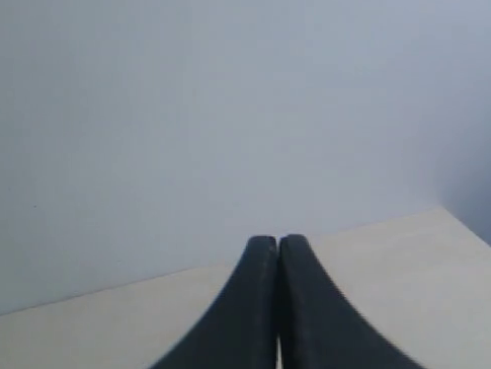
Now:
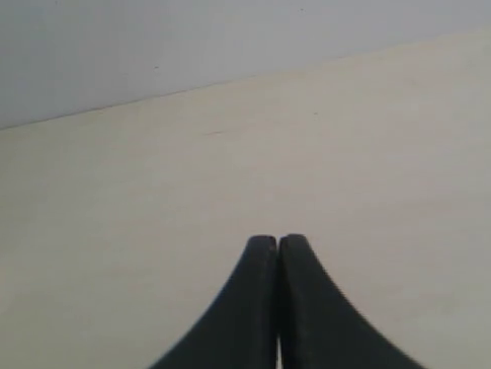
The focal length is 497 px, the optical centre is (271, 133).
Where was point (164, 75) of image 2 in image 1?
[129, 268]
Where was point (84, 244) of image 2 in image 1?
out of view
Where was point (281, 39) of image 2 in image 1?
[232, 233]
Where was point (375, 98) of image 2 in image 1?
hidden
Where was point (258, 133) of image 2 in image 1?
hidden
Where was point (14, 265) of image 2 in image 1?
out of view
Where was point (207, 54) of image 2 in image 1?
[168, 248]
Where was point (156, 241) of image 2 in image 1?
out of view
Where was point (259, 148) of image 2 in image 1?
hidden
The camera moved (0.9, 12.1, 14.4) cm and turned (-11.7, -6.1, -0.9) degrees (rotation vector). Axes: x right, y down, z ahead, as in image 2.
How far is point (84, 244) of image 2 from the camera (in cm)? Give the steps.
Match in image 1: out of view, so can't triangulate
Depth by eye ≈ 44.6 cm
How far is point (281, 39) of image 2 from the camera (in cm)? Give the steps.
Match in image 1: (232, 233)
Lens distortion: small
Corrected for the turn = (232, 233) rotated by (11.7, 6.1, 0.9) degrees = (285, 130)
Disparity in y = 130 - 39 = 91 px
Pixels from centre = 130 - 133 = -3 px
Depth = (focal length * move down - pixels from centre * move ahead) / disparity = (497 * 12.1 - (-3) * 14.4) / 91 = (6013.7 - (-43.2)) / 91 = 6056.9 / 91 = 66.6 cm
